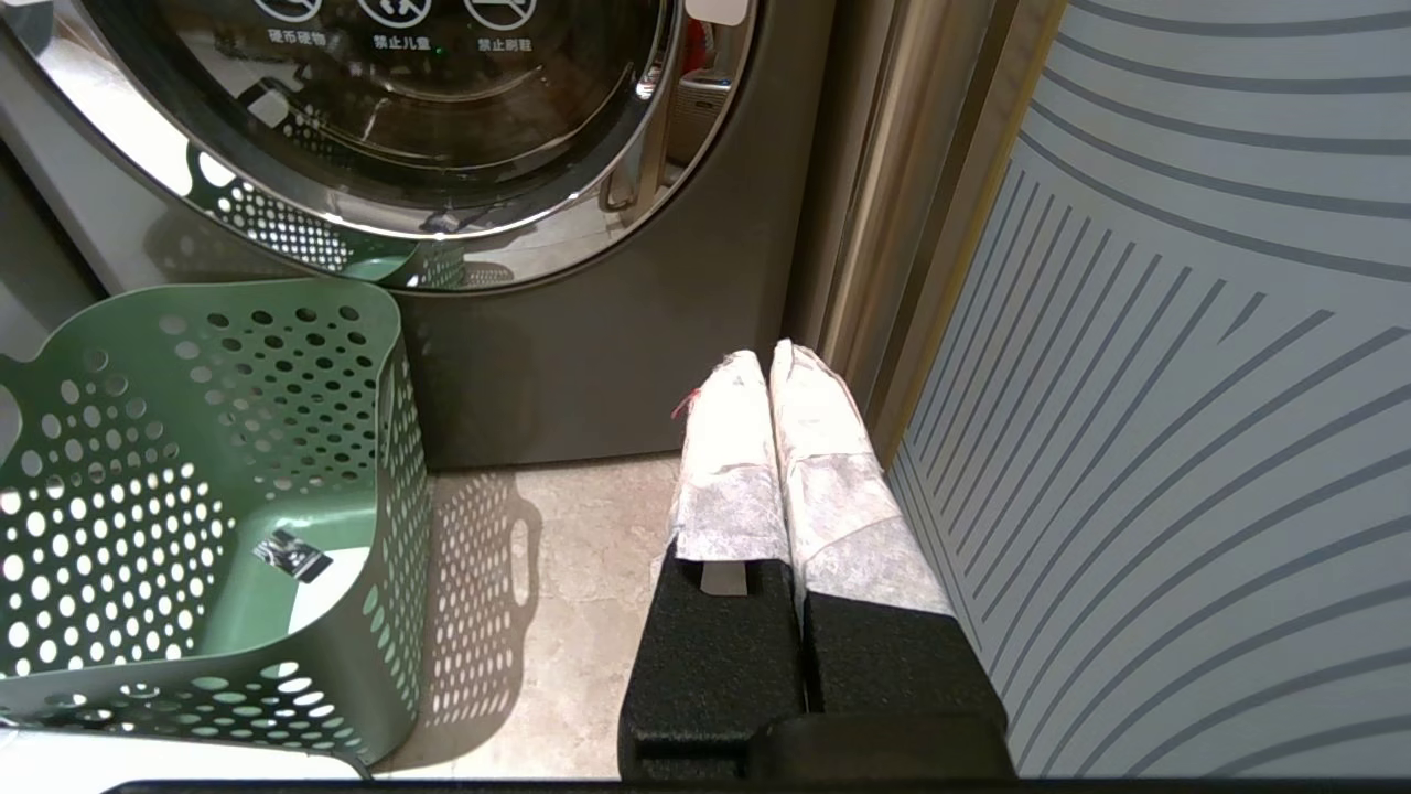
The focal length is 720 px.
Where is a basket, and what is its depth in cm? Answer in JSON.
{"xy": [275, 365], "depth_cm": 70.8}
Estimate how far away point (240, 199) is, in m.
0.589
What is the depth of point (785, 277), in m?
0.748
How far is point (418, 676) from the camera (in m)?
0.677
